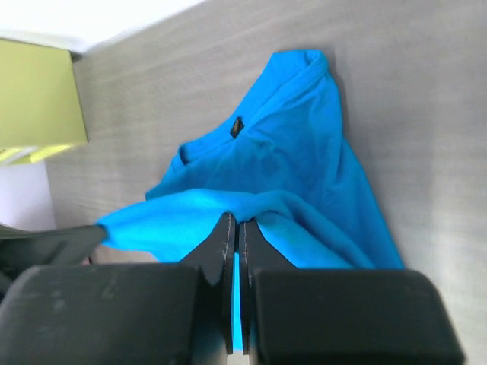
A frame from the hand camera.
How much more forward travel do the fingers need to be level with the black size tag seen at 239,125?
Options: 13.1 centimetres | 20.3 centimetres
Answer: 13.1 centimetres
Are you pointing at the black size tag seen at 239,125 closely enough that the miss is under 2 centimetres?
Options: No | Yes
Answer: No
